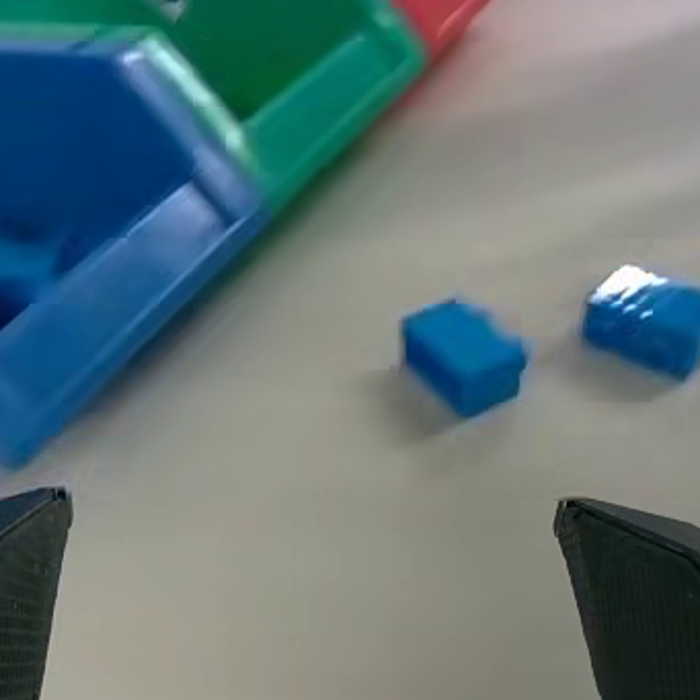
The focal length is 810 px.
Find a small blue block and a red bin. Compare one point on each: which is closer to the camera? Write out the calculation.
Small blue block: pixel (471, 364), depth ≈ 21.7 cm
Red bin: pixel (438, 5), depth ≈ 33.0 cm
Depths: 21.7 < 33.0
Closer: small blue block
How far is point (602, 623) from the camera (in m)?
0.091
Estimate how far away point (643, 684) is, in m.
0.081
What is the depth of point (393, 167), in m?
0.321
